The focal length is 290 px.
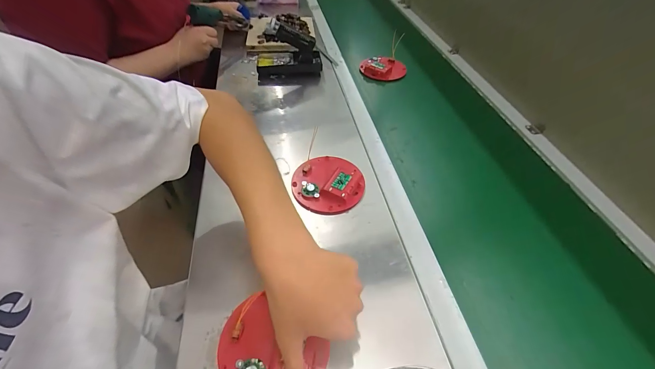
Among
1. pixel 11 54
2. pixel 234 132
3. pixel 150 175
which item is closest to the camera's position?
pixel 11 54

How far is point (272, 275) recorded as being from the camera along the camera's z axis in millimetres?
252

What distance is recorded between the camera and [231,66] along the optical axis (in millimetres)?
837

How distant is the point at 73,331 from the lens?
0.287 m

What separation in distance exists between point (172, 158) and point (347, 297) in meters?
0.226

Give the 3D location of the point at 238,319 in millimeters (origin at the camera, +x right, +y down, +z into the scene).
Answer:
(-103, 157, 336)

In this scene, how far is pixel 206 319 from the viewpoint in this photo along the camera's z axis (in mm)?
598

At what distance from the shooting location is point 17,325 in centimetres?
22.2

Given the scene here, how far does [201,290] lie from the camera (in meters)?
0.498

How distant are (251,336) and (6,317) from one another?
0.206m

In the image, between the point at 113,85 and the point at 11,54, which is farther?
the point at 113,85

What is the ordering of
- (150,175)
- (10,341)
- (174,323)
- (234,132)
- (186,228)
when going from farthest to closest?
(186,228) > (174,323) > (234,132) > (150,175) > (10,341)

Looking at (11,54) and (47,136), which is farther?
(47,136)

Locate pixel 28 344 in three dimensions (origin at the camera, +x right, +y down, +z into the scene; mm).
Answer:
(-246, 131, 239)

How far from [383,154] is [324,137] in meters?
0.206

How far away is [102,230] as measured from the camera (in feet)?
0.966

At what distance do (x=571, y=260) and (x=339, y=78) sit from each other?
78.9 cm

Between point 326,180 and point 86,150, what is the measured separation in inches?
12.42

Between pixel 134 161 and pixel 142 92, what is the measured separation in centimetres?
6.7

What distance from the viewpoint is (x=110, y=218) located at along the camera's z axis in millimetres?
300

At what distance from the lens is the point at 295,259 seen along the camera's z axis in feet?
0.852

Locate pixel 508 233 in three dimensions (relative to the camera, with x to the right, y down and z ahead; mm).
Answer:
(535, 146, 861)
